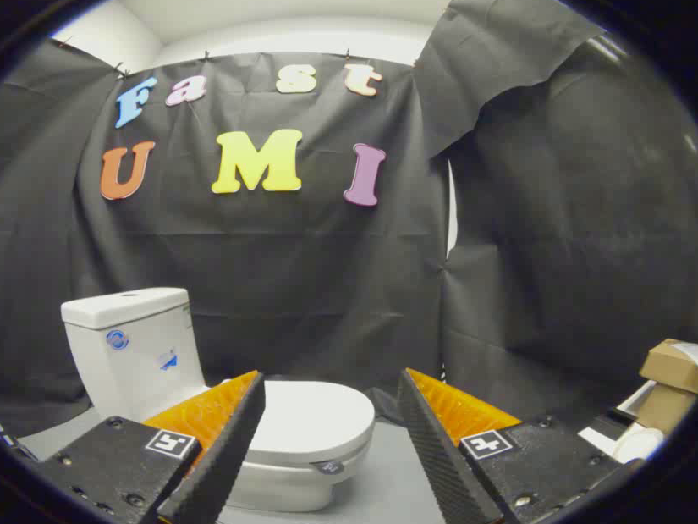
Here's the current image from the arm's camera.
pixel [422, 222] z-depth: 1.154 metres
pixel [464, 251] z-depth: 1.023 metres
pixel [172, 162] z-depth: 1.027 metres
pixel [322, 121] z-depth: 1.091 metres
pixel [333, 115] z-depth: 1.092 metres
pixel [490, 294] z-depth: 0.861 metres
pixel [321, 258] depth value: 1.202 metres
